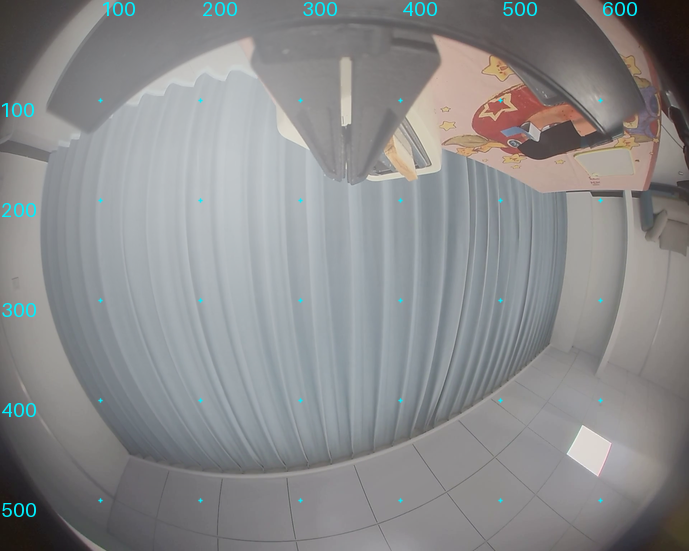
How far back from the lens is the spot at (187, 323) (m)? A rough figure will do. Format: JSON {"estimate_m": 0.78}
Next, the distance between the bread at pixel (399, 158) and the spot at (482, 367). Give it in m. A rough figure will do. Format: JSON {"estimate_m": 2.11}
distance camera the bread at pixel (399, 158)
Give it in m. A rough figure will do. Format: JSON {"estimate_m": 0.16}
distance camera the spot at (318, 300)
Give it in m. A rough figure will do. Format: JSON {"estimate_m": 0.93}
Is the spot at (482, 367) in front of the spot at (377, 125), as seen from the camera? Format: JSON {"estimate": false}
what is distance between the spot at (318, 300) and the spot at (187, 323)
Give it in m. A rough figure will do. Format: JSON {"estimate_m": 0.71}
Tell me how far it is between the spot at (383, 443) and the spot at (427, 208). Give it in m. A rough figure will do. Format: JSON {"estimate_m": 1.96}
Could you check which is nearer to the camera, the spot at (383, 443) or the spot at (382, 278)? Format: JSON {"estimate": "spot at (382, 278)"}
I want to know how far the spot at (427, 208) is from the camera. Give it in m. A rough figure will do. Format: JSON {"estimate_m": 1.02}
